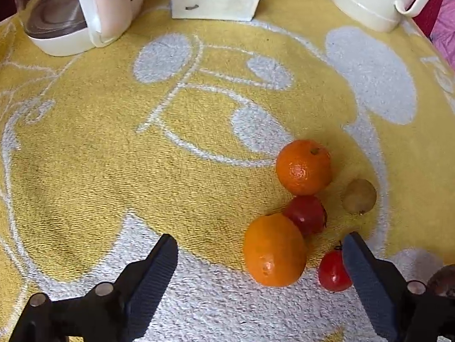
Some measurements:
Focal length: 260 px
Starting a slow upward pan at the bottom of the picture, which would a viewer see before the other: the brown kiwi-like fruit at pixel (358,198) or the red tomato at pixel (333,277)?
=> The red tomato.
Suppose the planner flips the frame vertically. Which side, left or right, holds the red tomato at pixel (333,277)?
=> Right.
